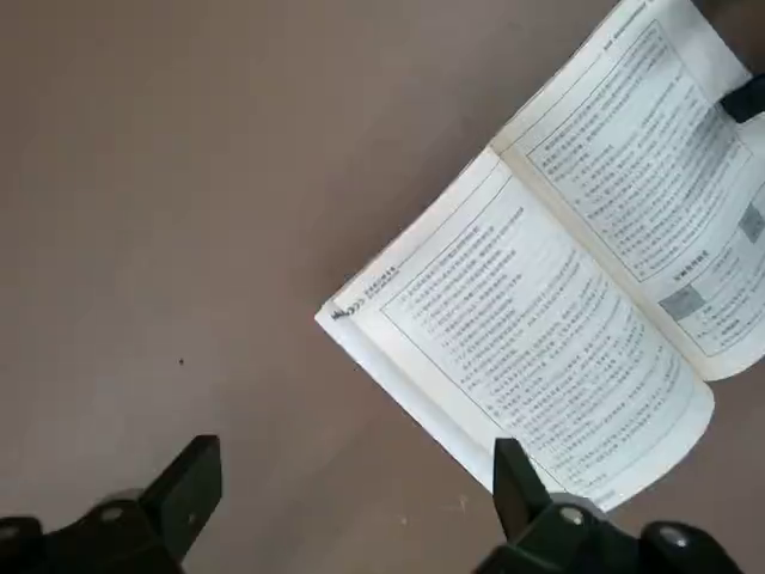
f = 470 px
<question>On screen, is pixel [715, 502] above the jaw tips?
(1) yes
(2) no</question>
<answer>2</answer>
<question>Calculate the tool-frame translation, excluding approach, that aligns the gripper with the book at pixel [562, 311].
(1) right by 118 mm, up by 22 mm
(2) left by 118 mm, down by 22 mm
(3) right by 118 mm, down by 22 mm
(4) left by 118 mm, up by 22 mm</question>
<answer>1</answer>
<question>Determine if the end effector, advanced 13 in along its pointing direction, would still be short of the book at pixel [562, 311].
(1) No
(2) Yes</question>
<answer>1</answer>
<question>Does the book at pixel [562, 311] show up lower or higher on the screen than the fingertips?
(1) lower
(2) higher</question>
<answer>2</answer>
